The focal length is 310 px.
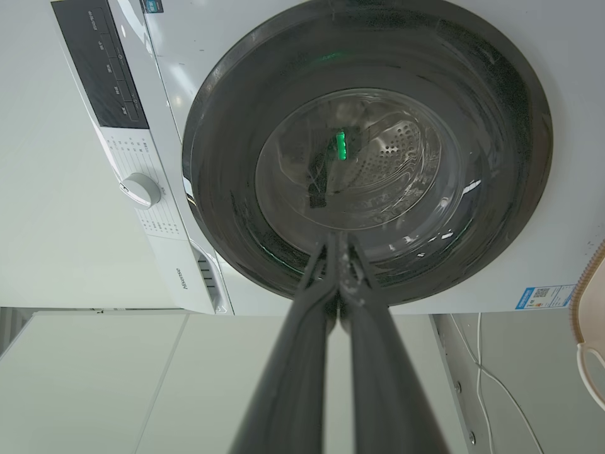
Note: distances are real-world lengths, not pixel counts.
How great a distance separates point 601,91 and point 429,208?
269 mm

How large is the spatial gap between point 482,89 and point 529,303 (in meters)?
0.496

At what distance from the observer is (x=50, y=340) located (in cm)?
147.3

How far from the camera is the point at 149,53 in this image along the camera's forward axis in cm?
37.5

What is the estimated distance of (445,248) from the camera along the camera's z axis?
1.620ft

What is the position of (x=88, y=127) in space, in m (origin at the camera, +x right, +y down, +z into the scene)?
(-0.341, -0.159, 0.521)

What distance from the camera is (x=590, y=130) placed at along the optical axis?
1.259 feet

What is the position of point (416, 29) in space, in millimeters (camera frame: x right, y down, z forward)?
(110, -193, 290)

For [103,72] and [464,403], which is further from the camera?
[464,403]

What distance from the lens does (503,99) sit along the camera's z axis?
0.329 meters

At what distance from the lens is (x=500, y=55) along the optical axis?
0.294 metres

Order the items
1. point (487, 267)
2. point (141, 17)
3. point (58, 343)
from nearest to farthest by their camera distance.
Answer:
point (141, 17), point (487, 267), point (58, 343)

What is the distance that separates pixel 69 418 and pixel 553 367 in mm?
1604

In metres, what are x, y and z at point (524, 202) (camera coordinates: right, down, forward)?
(0.312, -0.034, 0.408)

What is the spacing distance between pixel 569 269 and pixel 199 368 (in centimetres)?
130.9

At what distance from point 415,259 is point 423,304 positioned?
0.142 meters

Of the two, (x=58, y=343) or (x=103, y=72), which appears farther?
(x=58, y=343)

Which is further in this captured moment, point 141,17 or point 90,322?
point 90,322

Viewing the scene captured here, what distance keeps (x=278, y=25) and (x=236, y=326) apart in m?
1.349

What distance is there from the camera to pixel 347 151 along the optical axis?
1.486 feet

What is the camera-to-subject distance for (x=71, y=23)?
372 mm

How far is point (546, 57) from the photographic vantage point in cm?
33.6

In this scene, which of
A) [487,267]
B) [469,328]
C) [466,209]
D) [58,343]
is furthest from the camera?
[58,343]
